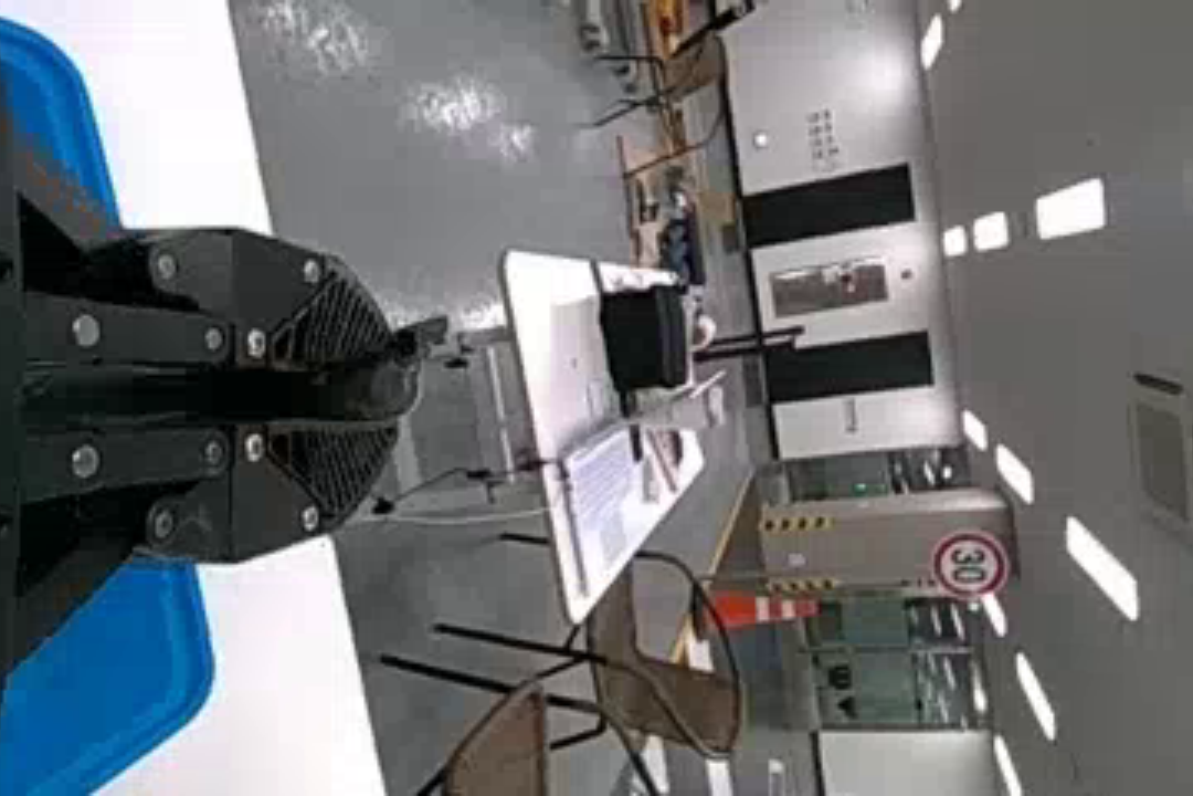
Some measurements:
Quick one: is the round sign under 0.7 meters wide? Return JSON.
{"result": true}
What depth does the camera see the round sign at? In metres, please. No need to be exact. Return JSON.
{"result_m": 4.5}
